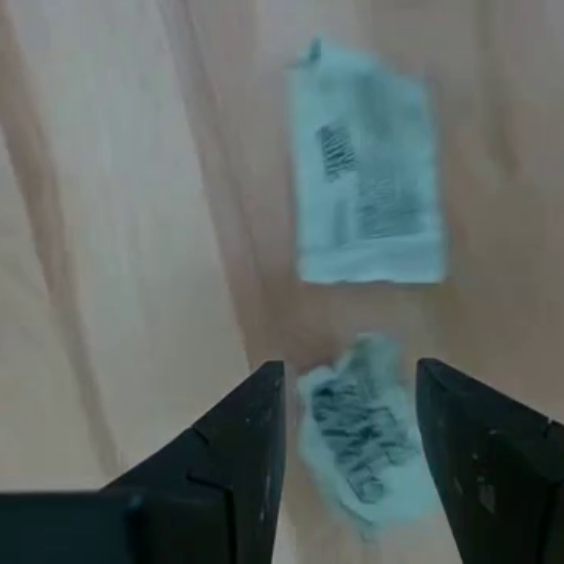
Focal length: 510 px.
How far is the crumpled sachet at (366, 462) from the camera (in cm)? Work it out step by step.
Real size: about 4.2 cm
Opposite edges: (336, 361), (384, 523)
Apparent size = sqrt((384 - 336)^2 + (523 - 361)^2) = 169 px
Distance = focal length * real size / apparent size = 510 * 4.2 / 169 = 12.7 cm
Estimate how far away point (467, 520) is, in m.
0.081
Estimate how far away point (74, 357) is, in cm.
13.5
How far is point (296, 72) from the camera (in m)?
0.120
